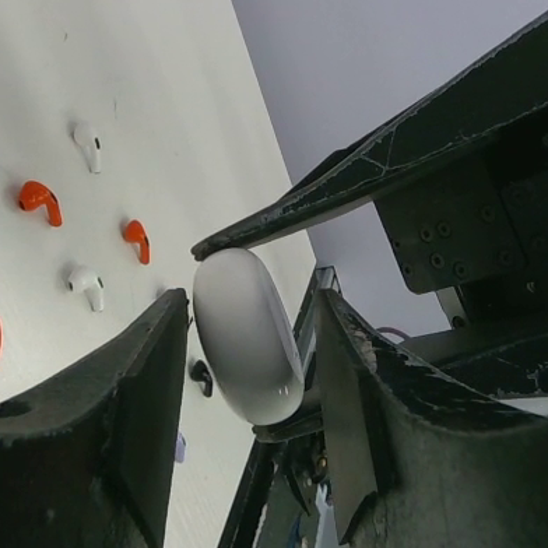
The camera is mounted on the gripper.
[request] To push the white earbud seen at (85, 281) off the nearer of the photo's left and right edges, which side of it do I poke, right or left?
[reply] Right.
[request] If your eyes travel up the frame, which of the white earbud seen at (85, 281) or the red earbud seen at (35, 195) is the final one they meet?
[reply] The red earbud.
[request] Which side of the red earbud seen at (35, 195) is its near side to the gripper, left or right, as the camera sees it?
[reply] Right.
